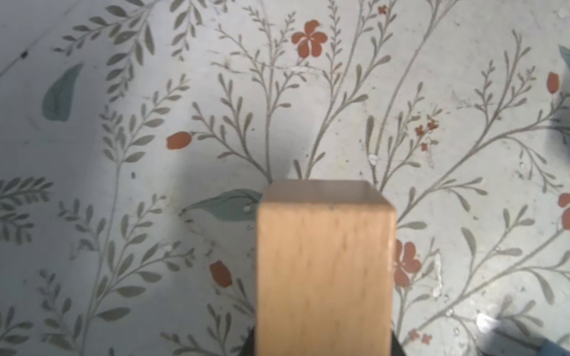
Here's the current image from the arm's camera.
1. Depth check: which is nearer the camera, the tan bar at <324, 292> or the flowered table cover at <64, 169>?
tan bar
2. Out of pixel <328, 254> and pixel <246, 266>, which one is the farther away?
pixel <246, 266>
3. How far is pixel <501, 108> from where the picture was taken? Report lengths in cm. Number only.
12.0
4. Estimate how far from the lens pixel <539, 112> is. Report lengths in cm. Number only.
11.9
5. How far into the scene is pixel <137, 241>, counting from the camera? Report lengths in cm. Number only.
12.7
